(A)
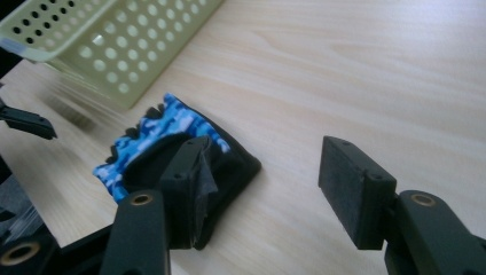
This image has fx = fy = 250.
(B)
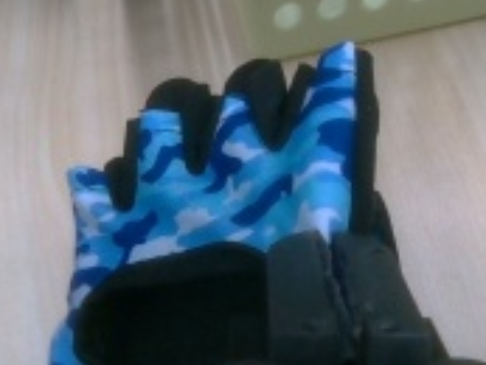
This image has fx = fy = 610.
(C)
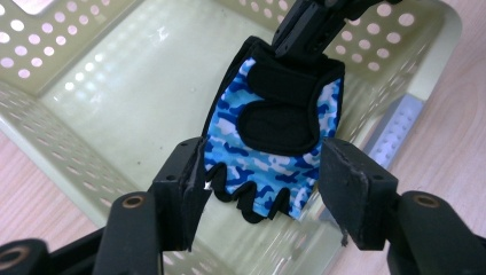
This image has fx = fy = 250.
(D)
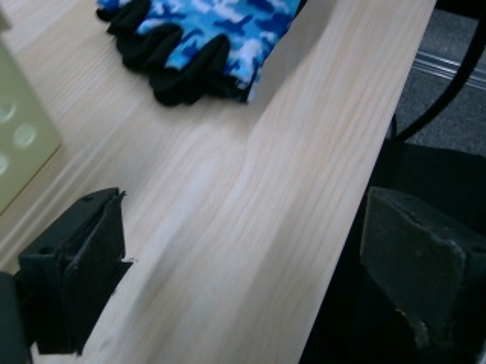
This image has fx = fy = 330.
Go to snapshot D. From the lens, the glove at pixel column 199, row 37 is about 5.8 inches away.
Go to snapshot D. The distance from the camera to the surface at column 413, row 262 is 3.0 inches.
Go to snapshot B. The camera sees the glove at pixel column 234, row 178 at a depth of 6.1 inches.
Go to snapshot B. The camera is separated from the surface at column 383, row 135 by 8.0 inches.
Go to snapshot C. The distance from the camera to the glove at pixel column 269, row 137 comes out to 7.1 inches.
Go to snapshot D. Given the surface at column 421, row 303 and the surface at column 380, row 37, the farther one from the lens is the surface at column 380, row 37.
